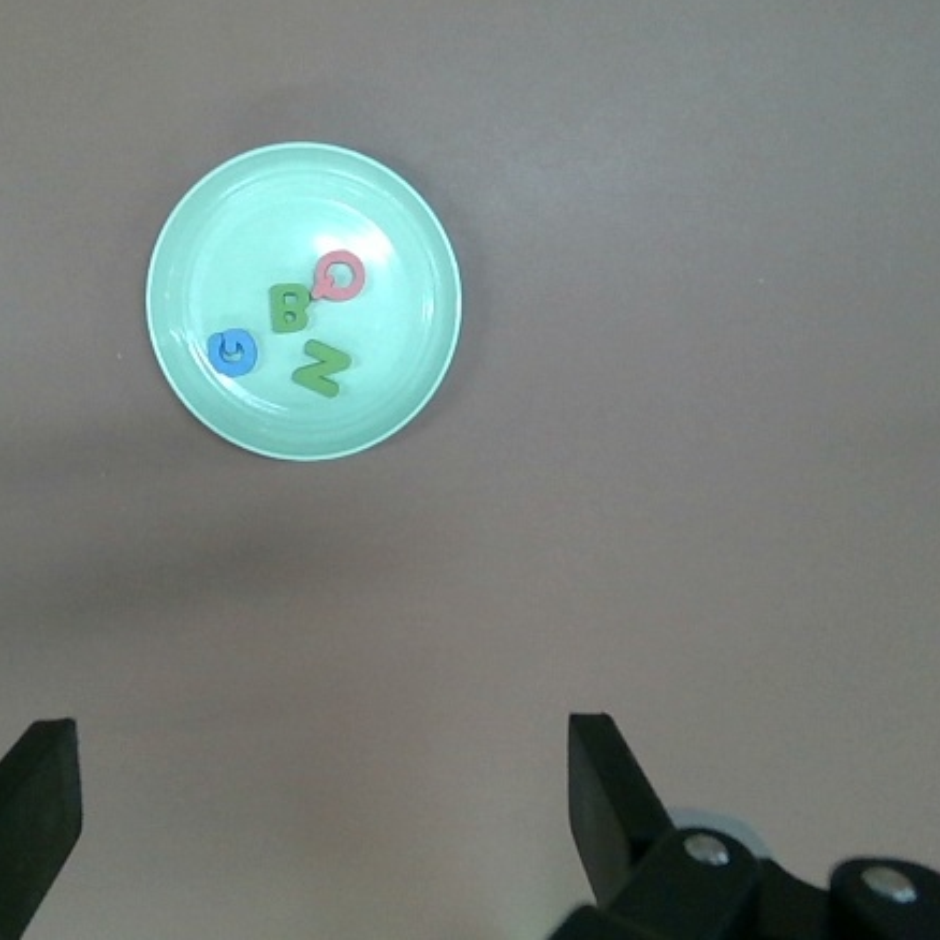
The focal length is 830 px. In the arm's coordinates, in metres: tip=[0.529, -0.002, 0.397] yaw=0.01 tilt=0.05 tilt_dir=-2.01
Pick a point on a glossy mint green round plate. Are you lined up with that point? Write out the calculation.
Glossy mint green round plate: pixel (303, 275)
Going straight down, the gripper lands at: (367, 429)
Offset right in the picture ≈ -0.040 m
Offset up in the picture ≈ 0.098 m
Picture right, in the arm's axes = (cos(yaw), sin(yaw)) = (cos(0.01), sin(0.01)) = (1.000, 0.010)
Picture up, in the arm's axes = (-sin(yaw), cos(yaw)) = (-0.010, 1.000)
Move = offset right * picture right + offset up * picture up = -0.040 * (1.000, 0.010) + 0.098 * (-0.010, 1.000) = (-0.041, 0.098) m
Goal = tip + move = (0.529, -0.002) + (-0.041, 0.098) = (0.488, 0.096) m
Distance to move = sqrt((-0.041)^2 + 0.098^2) = 0.106 m
Lined up (within 0.02 m)? 0.106 >= 0.02, so no
